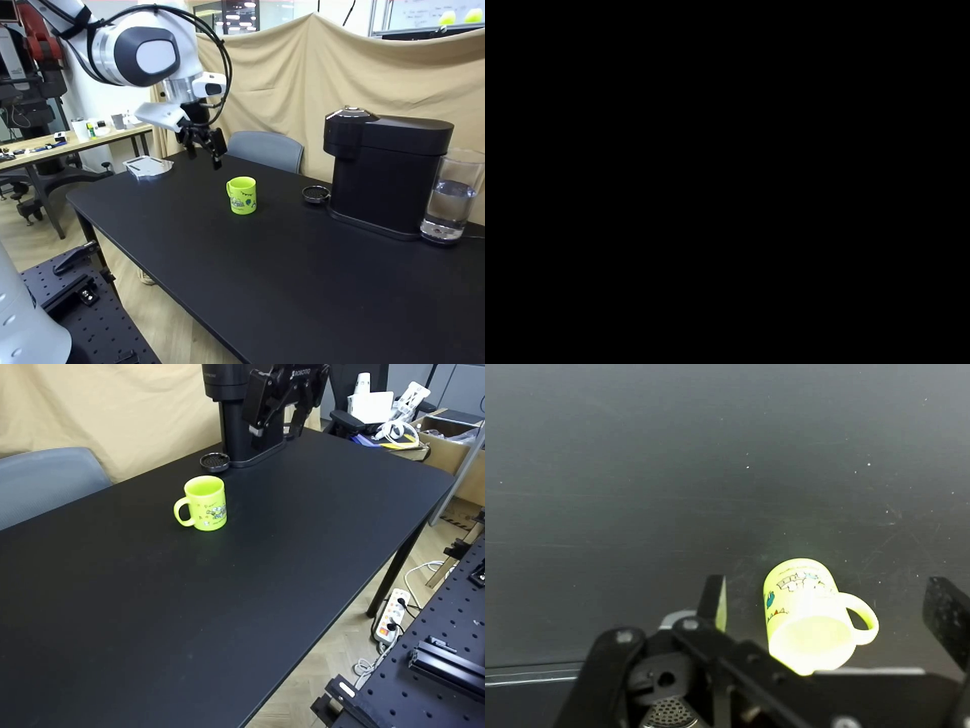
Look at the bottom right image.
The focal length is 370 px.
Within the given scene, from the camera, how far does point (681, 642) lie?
10.9 cm

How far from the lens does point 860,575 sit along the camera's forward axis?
42.9 cm

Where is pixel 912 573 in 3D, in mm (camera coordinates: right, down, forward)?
(222, 33, 427)

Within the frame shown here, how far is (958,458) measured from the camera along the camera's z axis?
35.5 cm

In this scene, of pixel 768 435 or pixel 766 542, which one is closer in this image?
pixel 768 435

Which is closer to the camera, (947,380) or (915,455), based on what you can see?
(947,380)

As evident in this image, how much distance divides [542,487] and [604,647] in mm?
318

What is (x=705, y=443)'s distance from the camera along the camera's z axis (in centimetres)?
35.2

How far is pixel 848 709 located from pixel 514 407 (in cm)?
37.0

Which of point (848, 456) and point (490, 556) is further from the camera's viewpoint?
point (490, 556)

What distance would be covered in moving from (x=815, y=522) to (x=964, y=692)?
32.7 centimetres

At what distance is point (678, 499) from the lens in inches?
15.02

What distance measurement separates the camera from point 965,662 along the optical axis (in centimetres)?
12.4

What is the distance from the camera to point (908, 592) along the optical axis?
17.40 inches

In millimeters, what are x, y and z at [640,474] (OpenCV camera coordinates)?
(-84, -69, 369)

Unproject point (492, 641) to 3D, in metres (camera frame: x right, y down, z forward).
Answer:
(-0.287, 0.117, 0.482)

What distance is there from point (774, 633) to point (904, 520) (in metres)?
0.19

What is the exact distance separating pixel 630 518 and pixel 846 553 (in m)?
0.24

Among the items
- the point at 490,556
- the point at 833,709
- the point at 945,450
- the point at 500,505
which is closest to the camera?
the point at 833,709

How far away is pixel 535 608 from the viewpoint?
1.493 ft

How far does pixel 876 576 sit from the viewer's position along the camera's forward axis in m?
0.43

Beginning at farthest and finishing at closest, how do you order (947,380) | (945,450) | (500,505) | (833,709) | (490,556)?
(490,556), (500,505), (945,450), (947,380), (833,709)

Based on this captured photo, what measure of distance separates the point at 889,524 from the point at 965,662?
29.2cm
